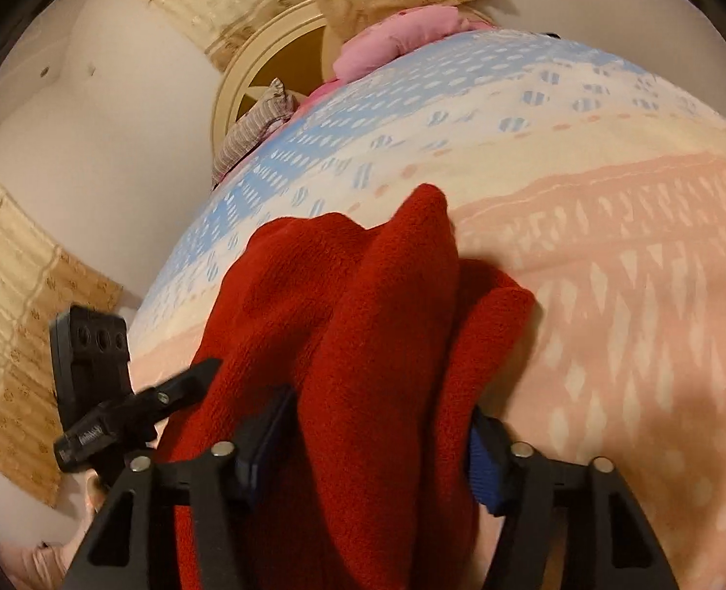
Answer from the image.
Input: Is point 513,519 further away from the camera than point 383,291? Answer yes or no.
Output: No.
Input: How far from the camera would you say point 198,149 is?
Output: 65 inches.
Input: Need the farther of point 541,487 and point 363,114 from the camera.
Output: Point 363,114.
Input: From the viewpoint of this shot, is point 313,173 under 20 inches away? Answer yes or no.
Output: Yes.
Input: What's the distance to point 445,289 from the camera position?
Output: 4 inches.
Input: Straight-line distance, point 541,487 to point 363,114?
Output: 22 inches.
